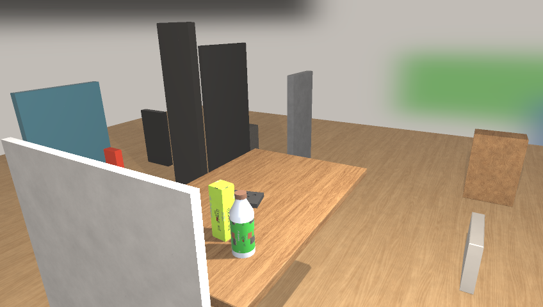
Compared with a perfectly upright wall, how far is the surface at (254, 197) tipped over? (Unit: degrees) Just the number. 89
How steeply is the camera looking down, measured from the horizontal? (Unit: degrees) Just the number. 20
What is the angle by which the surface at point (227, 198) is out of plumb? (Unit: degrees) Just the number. 0
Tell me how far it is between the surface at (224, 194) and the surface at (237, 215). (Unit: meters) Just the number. 0.089
